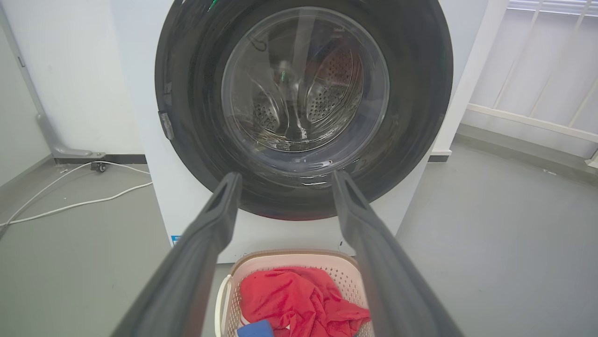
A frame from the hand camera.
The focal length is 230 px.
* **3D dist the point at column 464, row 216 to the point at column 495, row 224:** 4 inches.
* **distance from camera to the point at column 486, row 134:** 62 inches.
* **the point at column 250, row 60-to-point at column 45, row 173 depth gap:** 21 inches.
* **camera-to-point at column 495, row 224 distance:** 34 inches.
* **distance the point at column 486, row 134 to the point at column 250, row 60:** 73 inches.
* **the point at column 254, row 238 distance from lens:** 23 inches.
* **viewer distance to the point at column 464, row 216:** 36 inches.
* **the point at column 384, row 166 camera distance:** 18 inches.
